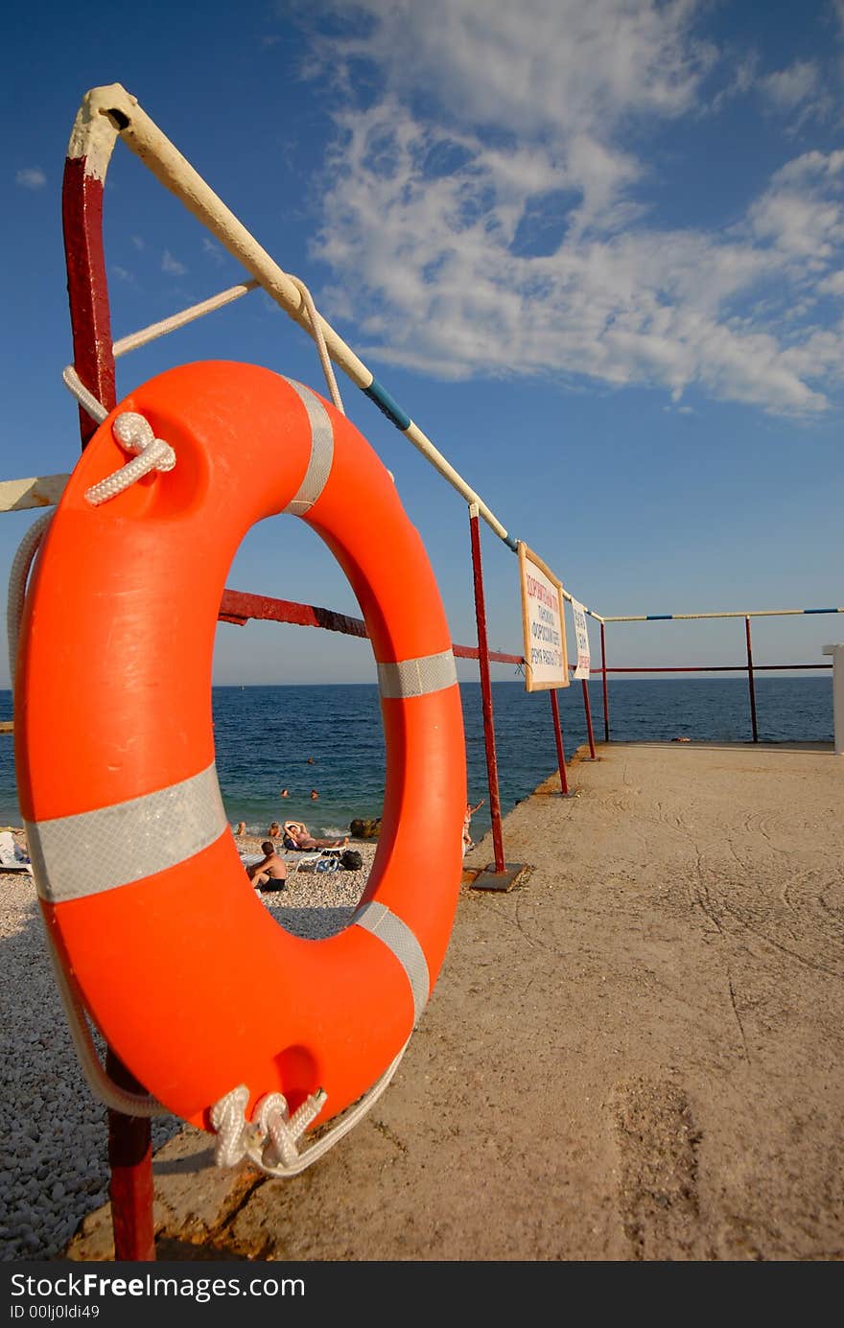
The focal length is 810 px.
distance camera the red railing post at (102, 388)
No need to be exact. The red railing post at (102, 388) sits about 79 centimetres away.
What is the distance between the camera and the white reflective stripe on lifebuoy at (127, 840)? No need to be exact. 66 centimetres.
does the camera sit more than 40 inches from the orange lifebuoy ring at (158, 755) No.
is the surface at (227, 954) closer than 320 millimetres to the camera No.
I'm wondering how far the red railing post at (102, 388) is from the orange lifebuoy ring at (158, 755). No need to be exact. Roughly 37 centimetres.
